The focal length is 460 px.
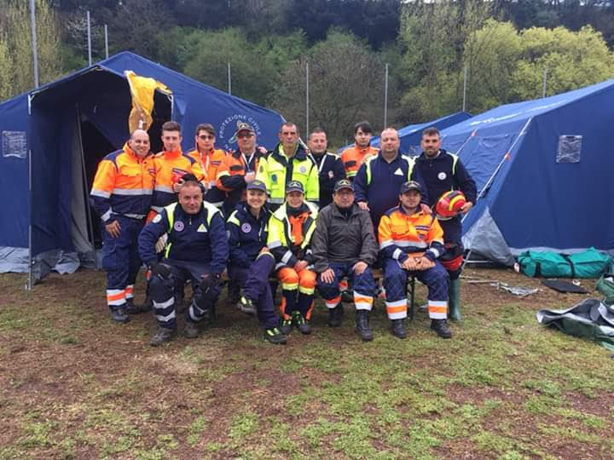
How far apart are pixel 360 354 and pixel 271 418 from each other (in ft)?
3.55

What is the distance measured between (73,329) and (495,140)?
6.08 meters

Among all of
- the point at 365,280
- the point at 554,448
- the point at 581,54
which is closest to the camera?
the point at 554,448

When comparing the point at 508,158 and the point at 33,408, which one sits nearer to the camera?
the point at 33,408

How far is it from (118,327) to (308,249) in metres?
1.83

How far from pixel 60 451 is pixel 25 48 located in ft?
74.2

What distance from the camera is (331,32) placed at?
143 ft

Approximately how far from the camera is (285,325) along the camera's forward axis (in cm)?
387

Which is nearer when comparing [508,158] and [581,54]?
[508,158]

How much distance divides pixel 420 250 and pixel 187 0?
50.5 meters

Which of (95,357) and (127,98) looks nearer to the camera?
(95,357)

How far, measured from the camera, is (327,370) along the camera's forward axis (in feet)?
10.4

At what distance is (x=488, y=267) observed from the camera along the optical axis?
6.48m

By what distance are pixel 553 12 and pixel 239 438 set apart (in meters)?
49.6

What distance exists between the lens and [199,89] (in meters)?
5.81

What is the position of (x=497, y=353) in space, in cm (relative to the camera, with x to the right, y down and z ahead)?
(146, 94, 351)

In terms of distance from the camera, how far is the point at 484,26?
25.0m

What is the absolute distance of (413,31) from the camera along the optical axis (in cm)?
3259

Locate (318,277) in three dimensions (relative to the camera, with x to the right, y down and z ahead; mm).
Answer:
(97, 400, 3877)

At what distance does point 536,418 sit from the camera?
2602mm

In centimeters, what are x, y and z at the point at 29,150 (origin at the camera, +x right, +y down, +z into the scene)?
(-311, -89, 513)

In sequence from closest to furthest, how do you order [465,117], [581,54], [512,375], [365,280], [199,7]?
[512,375] < [365,280] < [465,117] < [581,54] < [199,7]

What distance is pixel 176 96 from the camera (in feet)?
18.2
